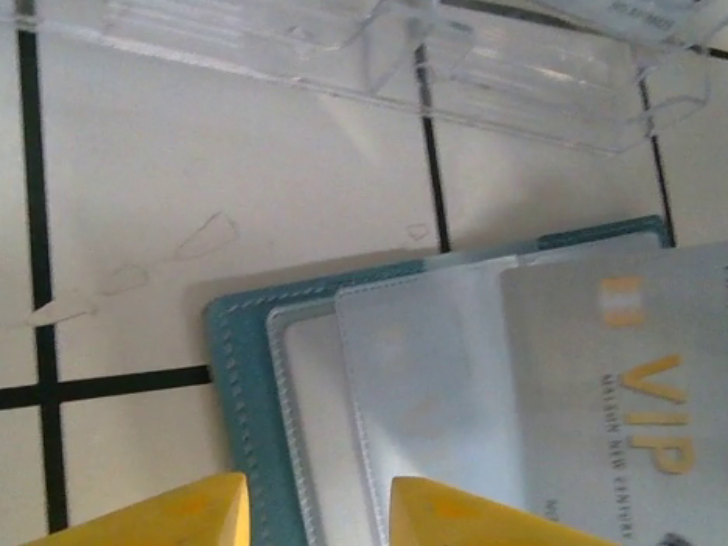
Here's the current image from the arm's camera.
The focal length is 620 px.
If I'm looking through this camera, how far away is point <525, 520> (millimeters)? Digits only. 77
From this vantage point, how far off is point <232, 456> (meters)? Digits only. 0.125
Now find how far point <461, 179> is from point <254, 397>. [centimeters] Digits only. 8.5
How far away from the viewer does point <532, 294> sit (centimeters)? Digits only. 16.7
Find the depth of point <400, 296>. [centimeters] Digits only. 15.4
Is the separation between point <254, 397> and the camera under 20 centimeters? yes
